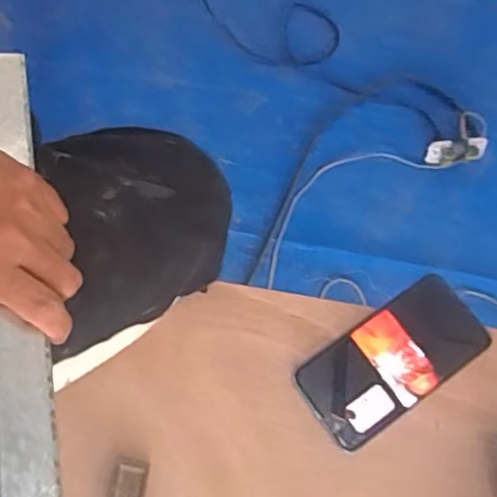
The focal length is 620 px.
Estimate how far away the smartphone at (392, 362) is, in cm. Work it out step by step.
Edges: (316, 417), (467, 306)
Actual size across the line of sight ≈ 15.4 cm
Apparent size = sqrt((467 - 316)^2 + (417 - 306)^2) = 187 px
Distance from the camera = focal length * actual size / apparent size = 620 * 15.4 / 187 = 51.1 cm
